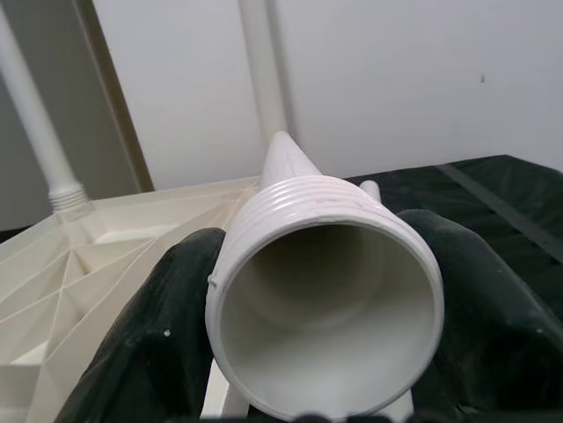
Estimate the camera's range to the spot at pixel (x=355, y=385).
~6.9 centimeters

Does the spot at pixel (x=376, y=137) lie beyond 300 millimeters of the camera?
Yes

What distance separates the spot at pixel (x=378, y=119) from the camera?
~54.6 centimeters

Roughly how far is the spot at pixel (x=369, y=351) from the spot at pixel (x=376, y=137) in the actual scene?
~51.5 centimeters

